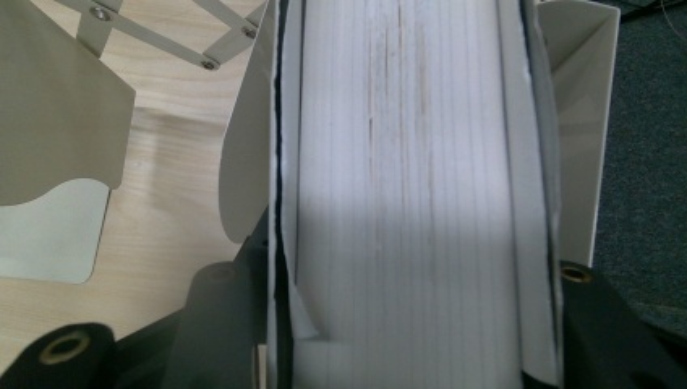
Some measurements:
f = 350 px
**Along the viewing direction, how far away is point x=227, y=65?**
28.2 centimetres

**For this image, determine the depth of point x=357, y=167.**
6.8 centimetres

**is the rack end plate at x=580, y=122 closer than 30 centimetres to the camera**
Yes

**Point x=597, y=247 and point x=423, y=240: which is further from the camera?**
Point x=597, y=247

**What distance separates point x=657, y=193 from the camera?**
92.9 centimetres

